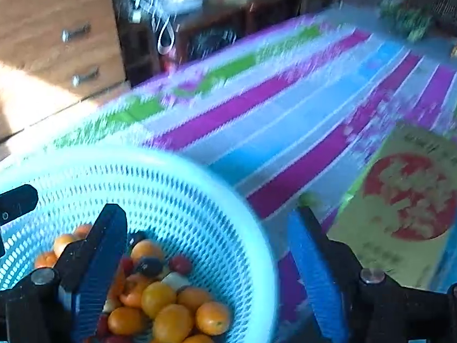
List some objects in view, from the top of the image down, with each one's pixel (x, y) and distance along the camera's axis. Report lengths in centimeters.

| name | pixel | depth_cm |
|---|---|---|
| orange fruit | [146, 247] | 35.7 |
| red fruit | [180, 264] | 34.9 |
| orange fruit | [134, 285] | 31.2 |
| orange fruit | [157, 295] | 28.8 |
| orange fruit | [192, 298] | 29.4 |
| orange fruit | [213, 318] | 26.0 |
| orange fruit | [123, 321] | 28.1 |

